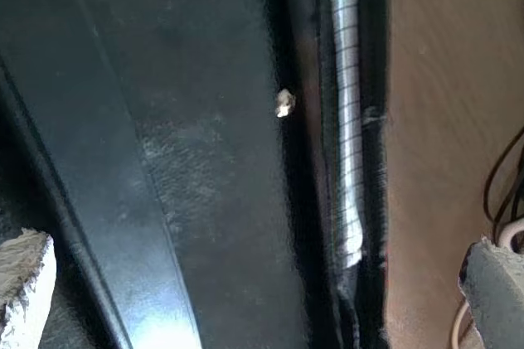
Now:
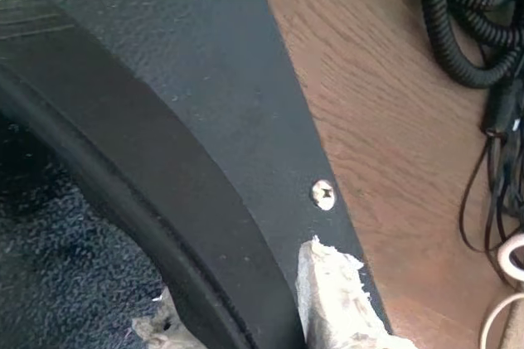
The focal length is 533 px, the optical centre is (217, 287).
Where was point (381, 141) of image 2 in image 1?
[459, 62]
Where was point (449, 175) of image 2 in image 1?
[496, 131]
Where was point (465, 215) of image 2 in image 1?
[493, 181]
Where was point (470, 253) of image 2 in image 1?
[483, 220]
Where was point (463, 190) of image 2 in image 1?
[500, 153]
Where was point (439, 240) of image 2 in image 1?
[465, 195]
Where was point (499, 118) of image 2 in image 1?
out of view
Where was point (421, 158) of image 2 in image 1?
[482, 100]
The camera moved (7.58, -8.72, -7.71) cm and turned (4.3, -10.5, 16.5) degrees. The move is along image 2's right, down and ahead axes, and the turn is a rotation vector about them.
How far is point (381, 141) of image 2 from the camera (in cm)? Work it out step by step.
Match in image 1: (459, 62)
Lens distortion: small
Corrected for the turn = (459, 62) rotated by (-4.3, 10.5, -16.5) degrees = (500, 12)
Disparity in y = 12 - 141 = -129 px
Pixels from centre = 12 - 287 = -275 px
Depth = (focal length · move down - pixels from centre · move ahead) / disparity = (533 · (-8.72) - (-275) · (-7.71)) / (-129) = (-4647.76 - 2120.25) / (-129) = -6768.01 / (-129) = 52.5 cm
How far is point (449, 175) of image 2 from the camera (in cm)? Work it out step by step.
Match in image 1: (496, 131)
Lens distortion: small
Corrected for the turn = (496, 131) rotated by (-4.3, 10.5, -16.5) degrees = (566, 65)
Disparity in x = 566 - 449 = 117 px
Pixels from centre = 566 - 217 = 349 px
Depth = (focal length · move right - pixels from centre · move ahead) / disparity = (533 · 7.58 - 349 · (-7.71)) / 117 = (4040.14 - (-2690.79)) / 117 = 6730.93 / 117 = 57.5 cm
